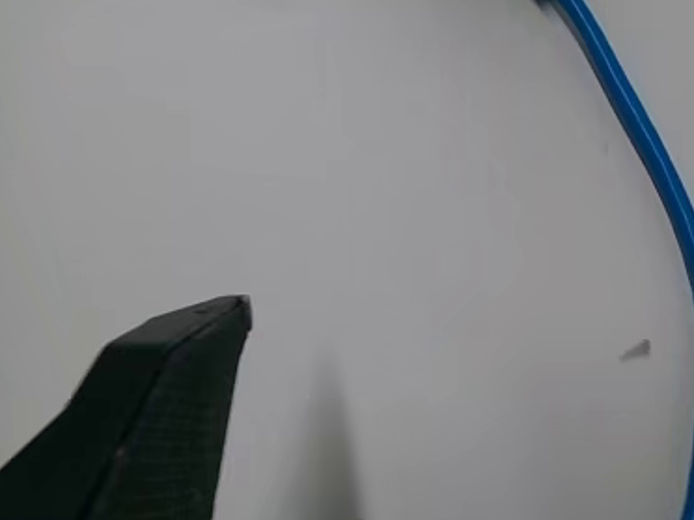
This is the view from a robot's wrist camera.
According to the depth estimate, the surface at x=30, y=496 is 62 mm from the camera.
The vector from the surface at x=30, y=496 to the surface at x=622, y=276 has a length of 117 mm.
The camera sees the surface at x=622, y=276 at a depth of 145 mm.
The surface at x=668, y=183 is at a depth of 147 mm.
